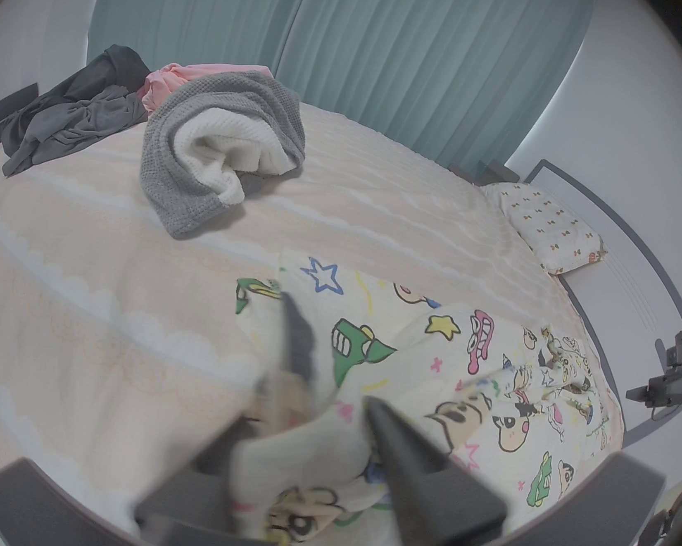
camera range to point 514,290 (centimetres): 31.1
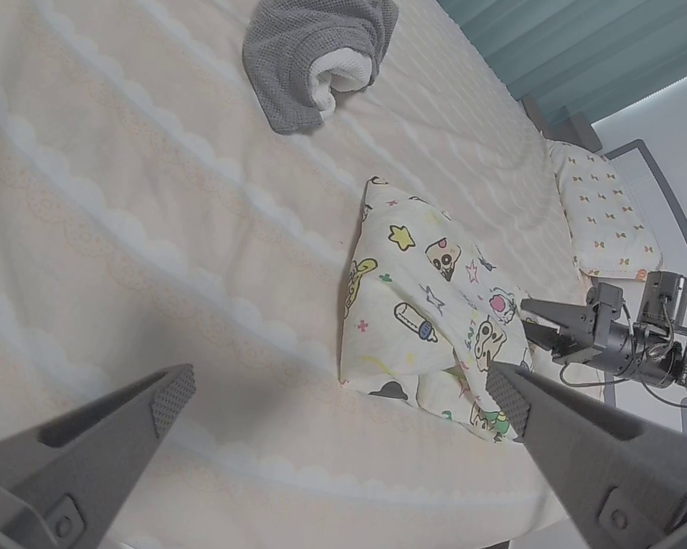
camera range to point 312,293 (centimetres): 22.5
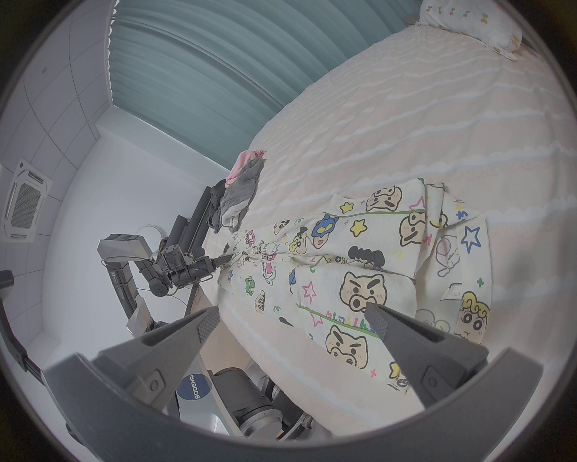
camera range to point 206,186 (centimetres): 243.2
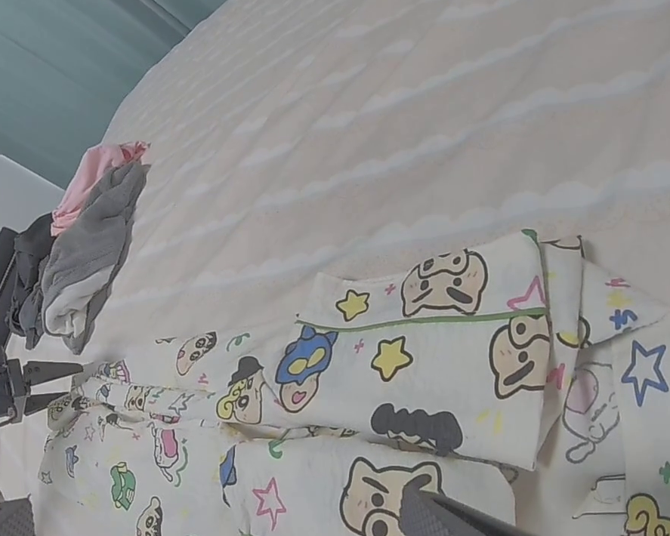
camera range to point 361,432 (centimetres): 19.4
